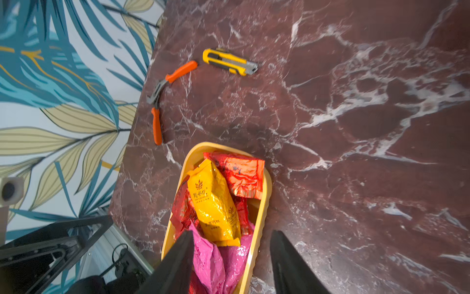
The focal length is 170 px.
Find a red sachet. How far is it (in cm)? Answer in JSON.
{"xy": [240, 168], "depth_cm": 23.0}
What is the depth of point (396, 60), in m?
0.22
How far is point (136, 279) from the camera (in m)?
0.39
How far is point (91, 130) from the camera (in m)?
0.52
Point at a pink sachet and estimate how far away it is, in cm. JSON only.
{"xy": [208, 262], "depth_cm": 21.8}
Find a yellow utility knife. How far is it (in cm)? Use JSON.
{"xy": [217, 57], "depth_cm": 37.1}
